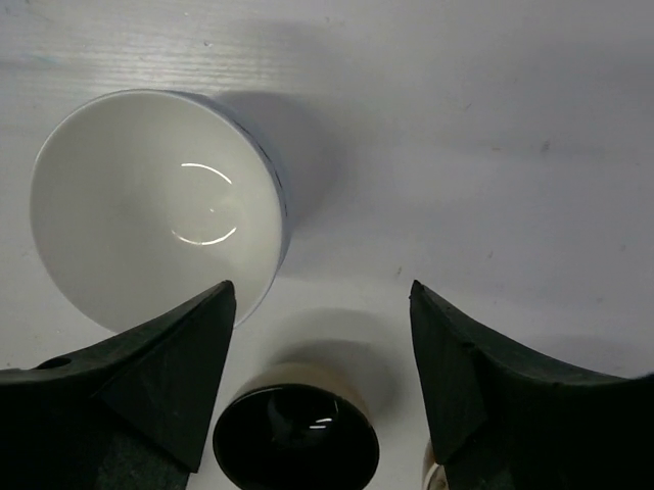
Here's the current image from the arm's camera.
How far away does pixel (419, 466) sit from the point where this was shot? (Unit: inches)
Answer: 13.6 inches
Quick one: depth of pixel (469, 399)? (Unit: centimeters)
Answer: 7.9 centimeters
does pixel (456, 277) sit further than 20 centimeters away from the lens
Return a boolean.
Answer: true
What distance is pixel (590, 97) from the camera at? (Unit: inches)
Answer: 9.0 inches
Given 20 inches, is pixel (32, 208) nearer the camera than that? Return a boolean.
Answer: true
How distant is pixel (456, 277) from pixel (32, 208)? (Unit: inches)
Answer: 9.6 inches
